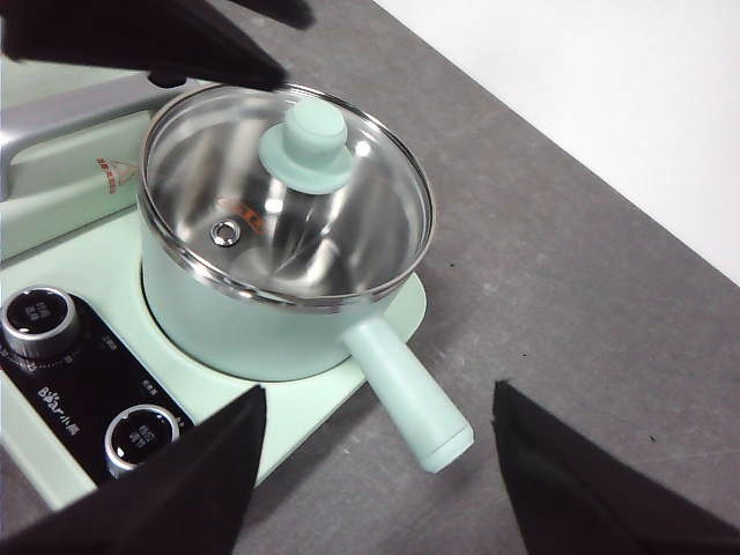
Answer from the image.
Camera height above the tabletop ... 34.5 centimeters
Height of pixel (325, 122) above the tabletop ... 18.8 centimeters
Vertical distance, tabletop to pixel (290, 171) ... 16.2 centimeters
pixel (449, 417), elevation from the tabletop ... 12.4 centimeters
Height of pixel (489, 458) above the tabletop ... 0.0 centimeters
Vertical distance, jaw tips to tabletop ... 23.6 centimeters
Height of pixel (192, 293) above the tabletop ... 12.2 centimeters
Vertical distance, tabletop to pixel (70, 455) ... 5.8 centimeters
